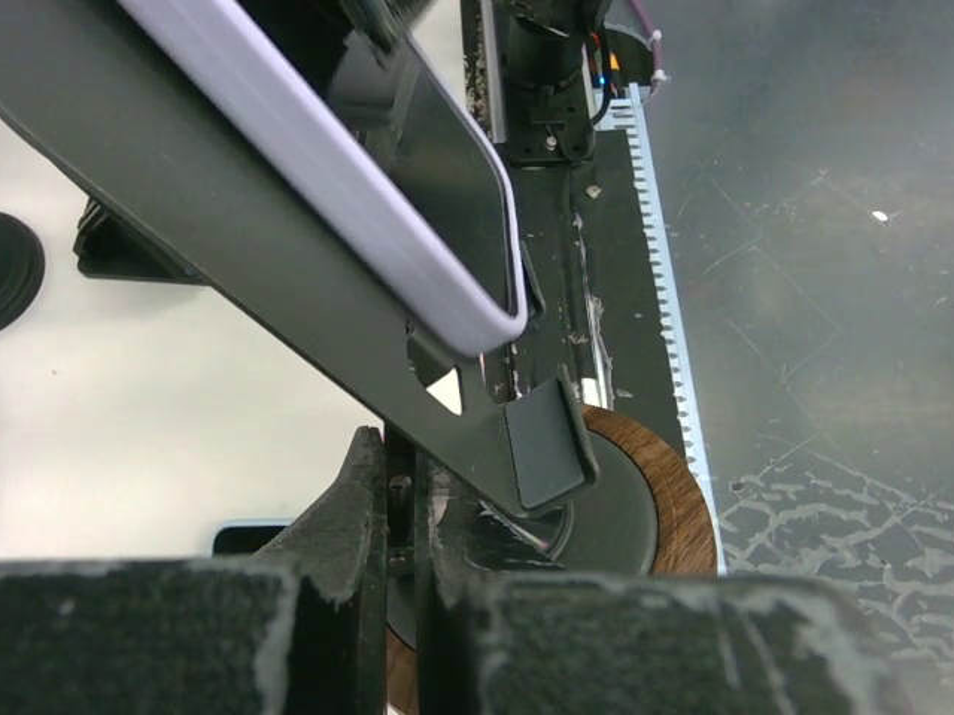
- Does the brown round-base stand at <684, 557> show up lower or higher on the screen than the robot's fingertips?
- lower
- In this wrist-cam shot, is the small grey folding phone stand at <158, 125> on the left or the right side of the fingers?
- left
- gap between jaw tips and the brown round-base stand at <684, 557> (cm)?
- approximately 6.7 cm
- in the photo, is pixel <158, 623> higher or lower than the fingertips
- lower
